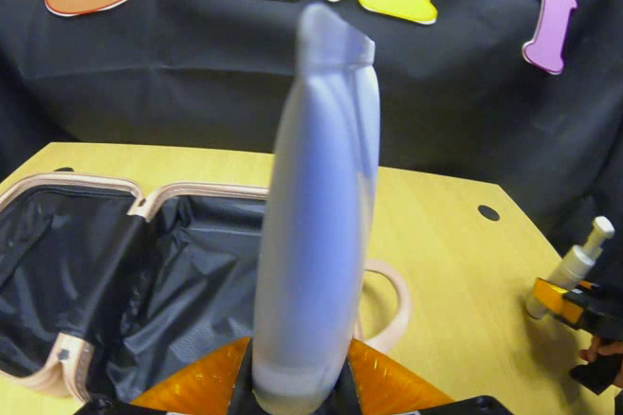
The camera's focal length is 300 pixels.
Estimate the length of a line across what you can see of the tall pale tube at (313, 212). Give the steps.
Physical size: about 3.1 cm
Edge pixels: (267, 206), (371, 221)
Apparent size = sqrt((371 - 267)^2 + (221 - 206)^2) = 105 px
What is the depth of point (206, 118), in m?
0.514
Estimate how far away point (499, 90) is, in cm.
45.4
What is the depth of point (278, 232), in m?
0.084
